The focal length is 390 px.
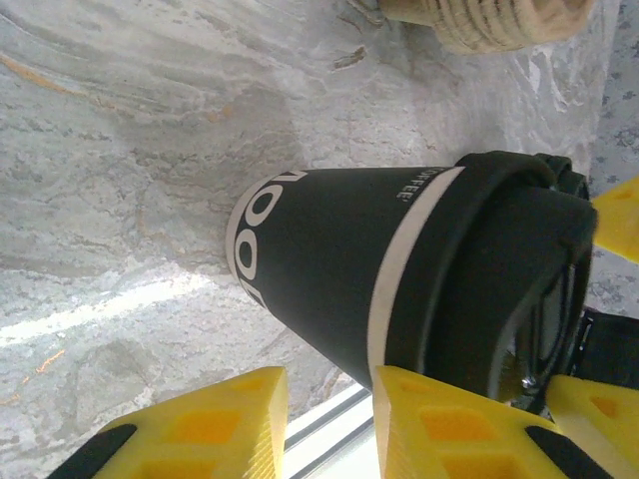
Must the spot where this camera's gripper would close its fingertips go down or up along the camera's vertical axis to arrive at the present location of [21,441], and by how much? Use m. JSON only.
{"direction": "down", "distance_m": 0.034}

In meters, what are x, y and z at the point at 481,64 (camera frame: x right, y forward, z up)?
(0.115, 0.284, 0.129)

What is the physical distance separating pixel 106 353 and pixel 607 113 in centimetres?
67.9

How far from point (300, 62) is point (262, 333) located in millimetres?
131

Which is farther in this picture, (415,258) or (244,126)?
(244,126)

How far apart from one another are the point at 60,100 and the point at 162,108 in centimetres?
3.2

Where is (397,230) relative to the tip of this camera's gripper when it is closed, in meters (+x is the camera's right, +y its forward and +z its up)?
(0.017, 0.004, 0.038)

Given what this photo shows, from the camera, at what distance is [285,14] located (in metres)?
0.168

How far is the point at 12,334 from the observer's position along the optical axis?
0.411 feet

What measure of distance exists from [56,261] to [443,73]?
0.786 ft

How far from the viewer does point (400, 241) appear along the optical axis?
95 millimetres

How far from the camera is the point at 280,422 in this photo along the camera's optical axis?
0.083 m

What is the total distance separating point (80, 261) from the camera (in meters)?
0.134

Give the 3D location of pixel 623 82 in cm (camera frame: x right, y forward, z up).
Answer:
(41.6, 53.8, 21.9)

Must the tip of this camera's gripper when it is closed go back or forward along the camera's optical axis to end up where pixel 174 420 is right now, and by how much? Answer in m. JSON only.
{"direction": "back", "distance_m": 0.027}

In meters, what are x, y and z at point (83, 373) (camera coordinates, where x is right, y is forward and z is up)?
(-0.089, 0.142, -0.049)

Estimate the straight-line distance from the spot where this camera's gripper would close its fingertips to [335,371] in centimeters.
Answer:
15.8

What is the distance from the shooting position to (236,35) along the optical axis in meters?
0.155

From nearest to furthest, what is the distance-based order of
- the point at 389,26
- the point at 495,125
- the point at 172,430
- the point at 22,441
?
the point at 172,430 < the point at 22,441 < the point at 389,26 < the point at 495,125

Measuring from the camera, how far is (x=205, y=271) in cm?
16.8

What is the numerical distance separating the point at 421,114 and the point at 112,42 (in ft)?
0.588

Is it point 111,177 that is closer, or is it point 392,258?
point 392,258

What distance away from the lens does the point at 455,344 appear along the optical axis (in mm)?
87

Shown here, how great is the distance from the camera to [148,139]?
5.56 inches

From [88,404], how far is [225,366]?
0.189 ft

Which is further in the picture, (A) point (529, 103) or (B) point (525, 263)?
(A) point (529, 103)

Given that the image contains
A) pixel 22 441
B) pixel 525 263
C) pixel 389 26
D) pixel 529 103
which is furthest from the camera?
pixel 529 103
